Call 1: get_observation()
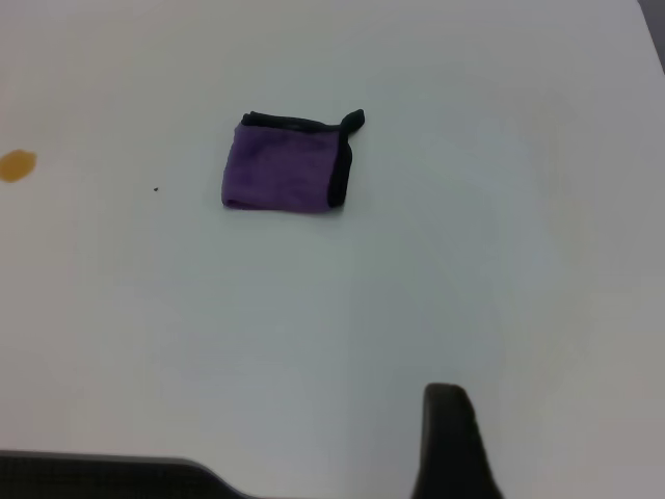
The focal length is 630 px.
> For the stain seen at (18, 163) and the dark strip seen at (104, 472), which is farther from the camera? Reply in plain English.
Looks like the stain.
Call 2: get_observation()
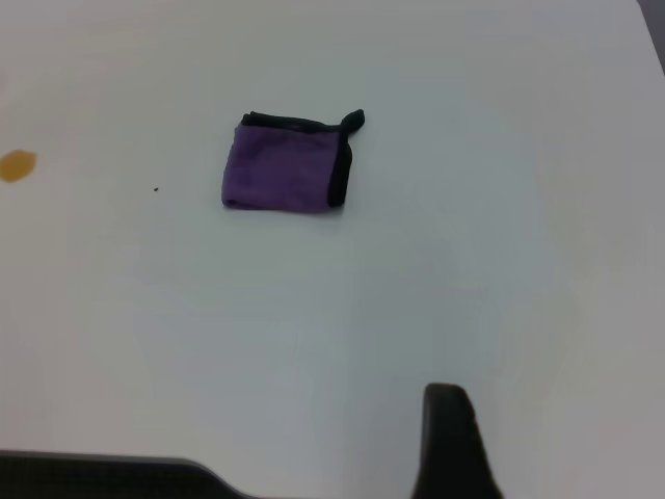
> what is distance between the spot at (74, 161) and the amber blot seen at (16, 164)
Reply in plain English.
Roughly 54 mm.
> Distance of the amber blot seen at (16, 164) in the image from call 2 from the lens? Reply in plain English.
The camera is 599 mm from the amber blot seen at (16, 164) in the image from call 2.
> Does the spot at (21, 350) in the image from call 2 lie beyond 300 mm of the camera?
Yes.
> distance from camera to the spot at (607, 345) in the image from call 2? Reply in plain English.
About 486 mm.
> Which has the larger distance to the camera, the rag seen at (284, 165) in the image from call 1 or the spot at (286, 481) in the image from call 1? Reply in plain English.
The rag seen at (284, 165) in the image from call 1 is further away.
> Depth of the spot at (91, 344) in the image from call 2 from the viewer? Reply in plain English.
Approximately 503 mm.
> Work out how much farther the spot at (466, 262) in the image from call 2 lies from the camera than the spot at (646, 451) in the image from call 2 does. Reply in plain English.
84 mm farther.
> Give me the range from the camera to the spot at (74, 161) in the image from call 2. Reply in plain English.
Around 601 mm.
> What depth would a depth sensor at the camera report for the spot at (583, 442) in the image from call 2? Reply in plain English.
Roughly 449 mm.
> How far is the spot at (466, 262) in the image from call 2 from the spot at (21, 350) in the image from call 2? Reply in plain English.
Roughly 363 mm in a straight line.
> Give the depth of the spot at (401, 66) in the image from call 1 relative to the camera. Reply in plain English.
Close to 652 mm.
